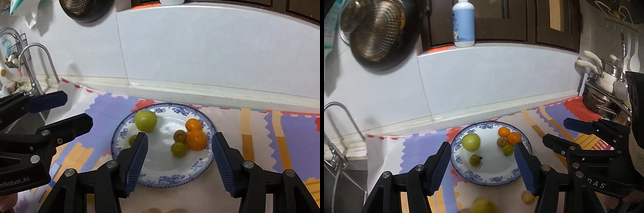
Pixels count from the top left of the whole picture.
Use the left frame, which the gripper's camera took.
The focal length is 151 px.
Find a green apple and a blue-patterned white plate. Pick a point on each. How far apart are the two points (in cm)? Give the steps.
Green apple: at (146, 121), depth ≈ 30.0 cm
Blue-patterned white plate: at (168, 183), depth ≈ 21.4 cm
Offset across the image ≈ 10.3 cm
Depth offset = 30.0 − 21.4 = 8.6 cm
Straight-line distance = √(offset across the image² + depth offset²) = √(10.3² + 8.6²) = 13.4 cm
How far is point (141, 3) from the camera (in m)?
0.339
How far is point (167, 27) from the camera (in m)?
0.303
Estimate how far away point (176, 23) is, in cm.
29.2
